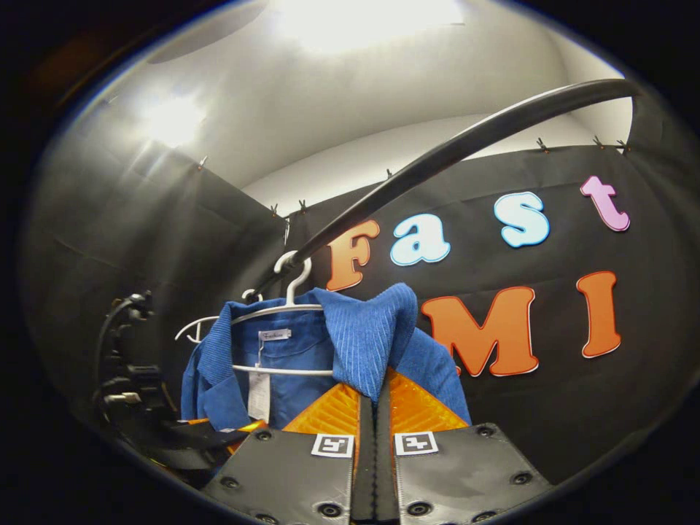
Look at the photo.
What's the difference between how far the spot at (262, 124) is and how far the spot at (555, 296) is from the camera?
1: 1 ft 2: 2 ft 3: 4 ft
3: 4 ft
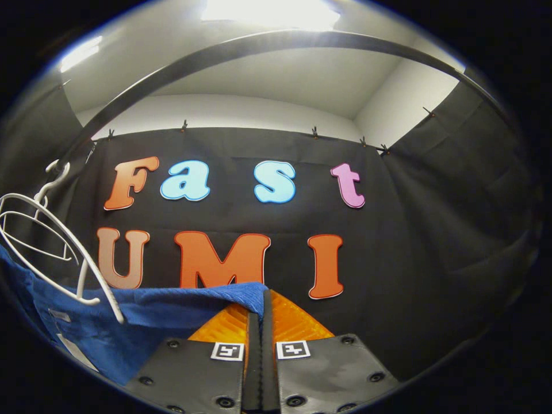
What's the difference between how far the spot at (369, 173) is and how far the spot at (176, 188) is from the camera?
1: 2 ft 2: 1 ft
2: 1 ft
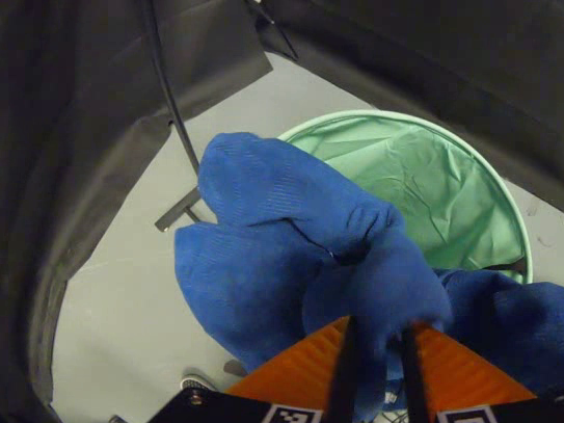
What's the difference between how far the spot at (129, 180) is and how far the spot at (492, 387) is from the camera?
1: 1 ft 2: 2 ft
2: 2 ft
